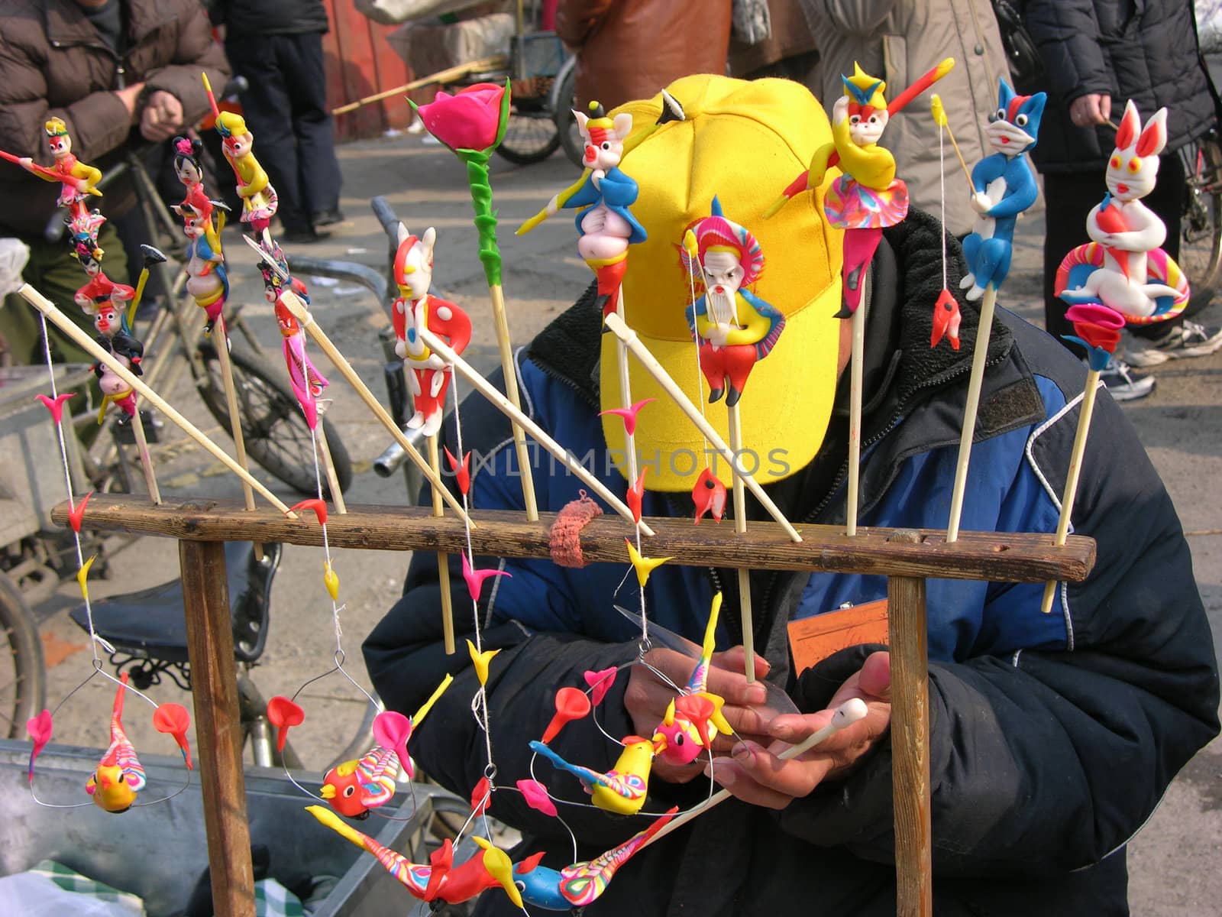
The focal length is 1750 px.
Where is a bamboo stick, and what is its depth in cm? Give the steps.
Location: (743, 531)
Opposite edges: (736, 403), (751, 682)
Span in the image = √((751 − 736)² + (682 − 403)²) = 279 px
Real span ≈ 16.6 cm
Depth = focal length × real span / span in the image = 1750 × 16.6 / 279 = 104.1 cm
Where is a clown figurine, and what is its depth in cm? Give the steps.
Location: (861, 173)
Opposite edges: (837, 317), (879, 79)
Span in the image = √((879 − 837)² + (317 − 79)²) = 242 px
Real span ≈ 12.9 cm
Depth = focal length × real span / span in the image = 1750 × 12.9 / 242 = 93.3 cm
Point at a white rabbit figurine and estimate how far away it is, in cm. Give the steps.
Location: (1129, 223)
Opposite edges: (1120, 311), (1134, 105)
Span in the image = √((1134 − 1120)² + (311 − 105)²) = 206 px
Real span ≈ 10.6 cm
Depth = focal length × real span / span in the image = 1750 × 10.6 / 206 = 90.0 cm
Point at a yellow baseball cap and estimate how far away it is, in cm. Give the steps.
Location: (791, 280)
Opposite edges: (725, 482), (736, 82)
Span in the image = √((736 − 725)² + (482 − 82)²) = 400 px
Real span ≈ 27.2 cm
Depth = focal length × real span / span in the image = 1750 × 27.2 / 400 = 119.0 cm
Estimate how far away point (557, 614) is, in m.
1.348
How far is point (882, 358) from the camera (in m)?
1.268
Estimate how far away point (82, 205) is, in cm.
112.7
